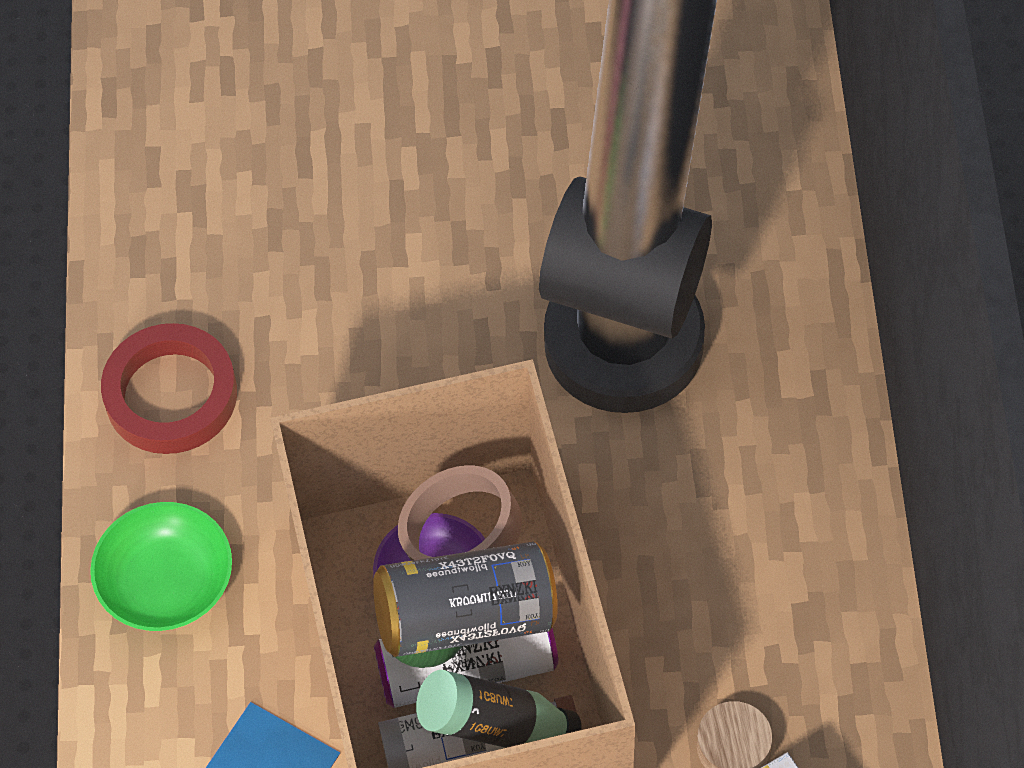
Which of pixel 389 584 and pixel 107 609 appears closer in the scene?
pixel 389 584

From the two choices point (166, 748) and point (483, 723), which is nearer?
point (483, 723)

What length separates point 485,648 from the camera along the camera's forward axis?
2.00 meters

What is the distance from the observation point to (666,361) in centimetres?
214.1

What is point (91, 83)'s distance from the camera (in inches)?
91.65

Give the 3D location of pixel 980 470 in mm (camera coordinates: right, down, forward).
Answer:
(311, 57, 1770)

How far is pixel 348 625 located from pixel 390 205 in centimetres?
38.8

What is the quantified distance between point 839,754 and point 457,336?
47.0 centimetres

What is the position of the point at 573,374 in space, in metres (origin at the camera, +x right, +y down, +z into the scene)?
(0.049, -0.008, 2.138)

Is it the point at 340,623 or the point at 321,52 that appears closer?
the point at 340,623

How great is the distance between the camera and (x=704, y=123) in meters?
2.29

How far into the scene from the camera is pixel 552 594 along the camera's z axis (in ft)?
6.24

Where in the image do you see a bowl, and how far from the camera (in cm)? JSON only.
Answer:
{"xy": [161, 566], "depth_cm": 209.9}

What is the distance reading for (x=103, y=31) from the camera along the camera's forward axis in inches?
92.69

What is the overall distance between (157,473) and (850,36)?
2.236ft

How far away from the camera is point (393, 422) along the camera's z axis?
201.2 centimetres

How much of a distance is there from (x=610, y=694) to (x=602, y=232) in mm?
350

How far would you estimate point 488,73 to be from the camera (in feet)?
7.62
